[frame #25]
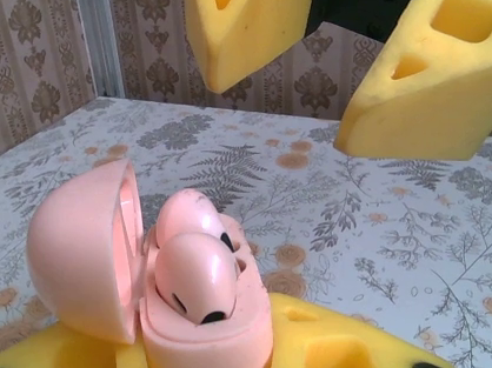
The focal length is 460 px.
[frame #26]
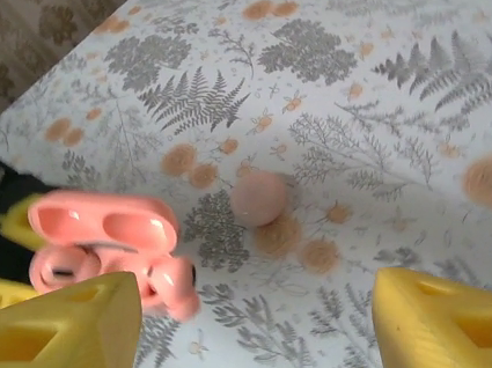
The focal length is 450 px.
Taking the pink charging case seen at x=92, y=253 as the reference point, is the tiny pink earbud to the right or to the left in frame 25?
right
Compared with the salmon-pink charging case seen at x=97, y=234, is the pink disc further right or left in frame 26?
right
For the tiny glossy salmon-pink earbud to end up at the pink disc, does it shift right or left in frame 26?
right
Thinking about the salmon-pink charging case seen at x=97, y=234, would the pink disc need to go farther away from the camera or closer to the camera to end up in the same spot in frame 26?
closer
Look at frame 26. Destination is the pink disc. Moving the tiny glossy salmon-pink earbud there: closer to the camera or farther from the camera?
farther
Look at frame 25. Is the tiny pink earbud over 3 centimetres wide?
no
